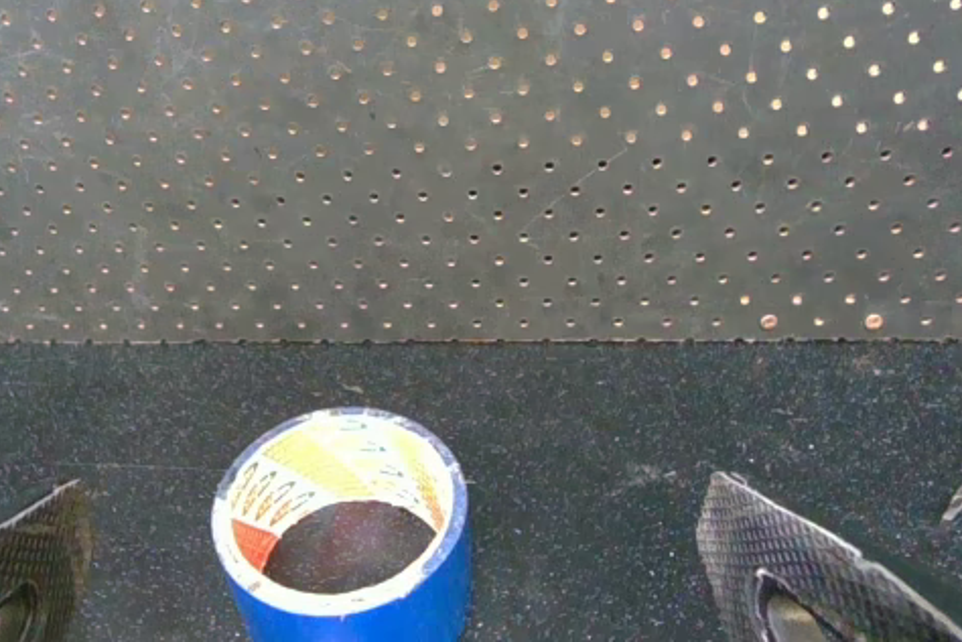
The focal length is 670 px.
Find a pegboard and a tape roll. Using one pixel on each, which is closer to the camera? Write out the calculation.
Pegboard: pixel (555, 124), depth: about 32.6 cm
Tape roll: pixel (348, 456), depth: about 27.5 cm
Compare the depths: 27.5 < 32.6
Answer: tape roll
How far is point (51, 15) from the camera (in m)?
0.331
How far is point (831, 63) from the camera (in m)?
0.298
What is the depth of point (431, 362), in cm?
37.4
